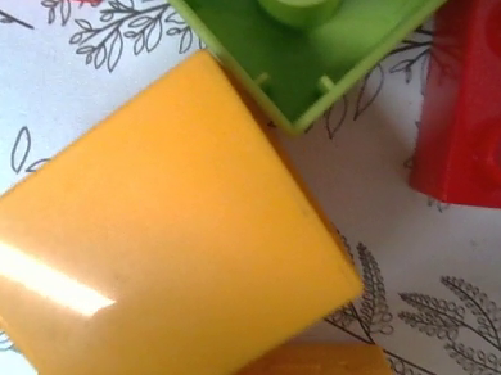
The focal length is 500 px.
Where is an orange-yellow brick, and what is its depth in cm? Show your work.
Pixel: (163, 253)
Opposite edges: (23, 351), (286, 167)
Span in the image = sqrt((286 - 23)^2 + (351 - 167)^2) = 321 px
Real span ≈ 3.7 cm
Depth = focal length * real span / span in the image = 500 * 3.7 / 321 = 5.8 cm
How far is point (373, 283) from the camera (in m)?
0.089
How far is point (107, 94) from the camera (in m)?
0.082
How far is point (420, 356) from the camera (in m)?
0.093
